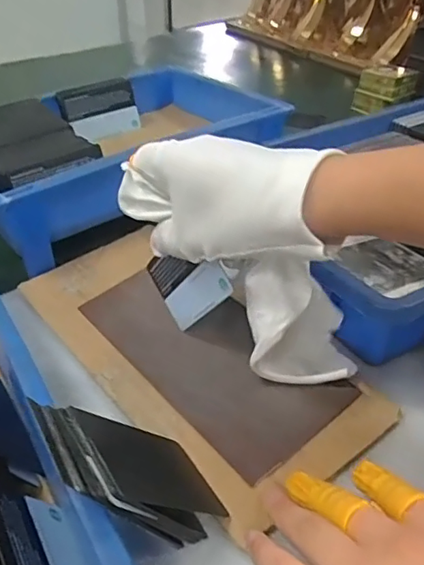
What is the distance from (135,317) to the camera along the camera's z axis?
1.310 feet

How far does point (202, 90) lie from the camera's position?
2.009 feet

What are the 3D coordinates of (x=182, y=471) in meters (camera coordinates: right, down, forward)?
(-0.016, 0.099, 0.282)

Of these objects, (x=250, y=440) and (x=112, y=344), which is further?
(x=112, y=344)

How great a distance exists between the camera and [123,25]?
4.745 feet

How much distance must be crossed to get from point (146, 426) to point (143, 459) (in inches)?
1.95

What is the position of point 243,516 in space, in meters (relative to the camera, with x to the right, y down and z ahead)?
(0.016, 0.120, 0.277)

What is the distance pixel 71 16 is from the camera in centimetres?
138.8

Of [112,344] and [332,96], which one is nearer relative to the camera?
[112,344]

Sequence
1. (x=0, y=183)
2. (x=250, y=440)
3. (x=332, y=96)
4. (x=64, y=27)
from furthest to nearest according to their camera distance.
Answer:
(x=64, y=27)
(x=332, y=96)
(x=0, y=183)
(x=250, y=440)

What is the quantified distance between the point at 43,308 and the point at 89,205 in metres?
0.09

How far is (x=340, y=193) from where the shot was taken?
26.0 centimetres

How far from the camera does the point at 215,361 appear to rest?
363 millimetres

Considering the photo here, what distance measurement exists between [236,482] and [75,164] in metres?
0.29

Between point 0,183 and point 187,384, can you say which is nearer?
point 187,384

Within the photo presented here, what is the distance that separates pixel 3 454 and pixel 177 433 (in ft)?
0.32

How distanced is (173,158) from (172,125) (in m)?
0.36

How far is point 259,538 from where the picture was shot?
0.805 ft

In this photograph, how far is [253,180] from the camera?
27.0 cm

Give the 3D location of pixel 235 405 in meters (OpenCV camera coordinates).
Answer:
(0.014, 0.075, 0.331)

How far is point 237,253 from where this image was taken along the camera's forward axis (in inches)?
11.29

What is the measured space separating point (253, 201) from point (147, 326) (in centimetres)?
15.8

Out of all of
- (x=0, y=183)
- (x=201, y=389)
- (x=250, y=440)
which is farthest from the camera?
(x=0, y=183)
